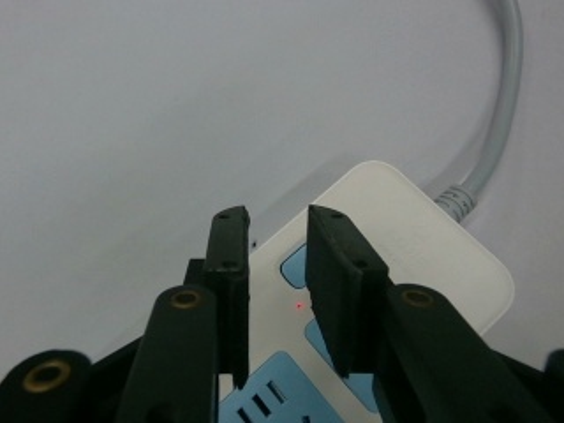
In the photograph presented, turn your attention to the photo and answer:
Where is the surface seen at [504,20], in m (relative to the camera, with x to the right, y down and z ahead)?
(0.116, -0.100, 0.210)

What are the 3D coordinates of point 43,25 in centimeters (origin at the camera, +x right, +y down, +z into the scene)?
(-14.5, -11.3, 21.8)

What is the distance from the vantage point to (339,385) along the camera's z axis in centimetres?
12.5

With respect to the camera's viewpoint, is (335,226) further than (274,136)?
No

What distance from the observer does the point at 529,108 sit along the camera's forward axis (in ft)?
0.631

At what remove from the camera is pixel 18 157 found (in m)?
0.189

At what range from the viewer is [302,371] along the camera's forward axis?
126 millimetres

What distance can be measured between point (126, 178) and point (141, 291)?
57 mm

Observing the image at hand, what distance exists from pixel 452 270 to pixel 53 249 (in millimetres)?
170

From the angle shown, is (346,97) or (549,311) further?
(346,97)

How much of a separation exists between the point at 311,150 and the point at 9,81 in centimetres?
17.7

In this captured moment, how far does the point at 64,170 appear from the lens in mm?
186

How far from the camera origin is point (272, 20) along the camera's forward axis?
213mm

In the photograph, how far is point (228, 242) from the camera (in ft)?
0.283

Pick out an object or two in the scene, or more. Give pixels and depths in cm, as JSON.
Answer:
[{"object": "strip", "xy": [418, 256], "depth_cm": 13.8}]

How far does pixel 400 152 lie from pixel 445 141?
2.1 centimetres

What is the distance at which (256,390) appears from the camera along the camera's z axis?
0.409ft

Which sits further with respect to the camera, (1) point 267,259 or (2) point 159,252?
(2) point 159,252
